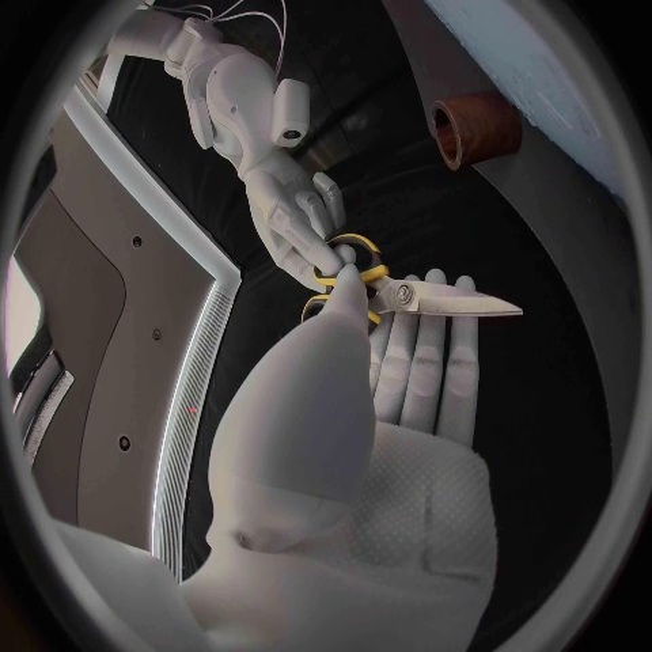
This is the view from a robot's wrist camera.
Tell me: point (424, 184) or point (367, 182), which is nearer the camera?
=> Point (424, 184)
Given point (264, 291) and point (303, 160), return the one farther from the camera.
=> Point (264, 291)
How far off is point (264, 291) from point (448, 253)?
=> Around 105 cm
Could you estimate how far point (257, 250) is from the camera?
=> Around 136 cm
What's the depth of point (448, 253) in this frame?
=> Around 56 cm
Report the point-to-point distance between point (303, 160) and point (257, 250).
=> Around 69 cm
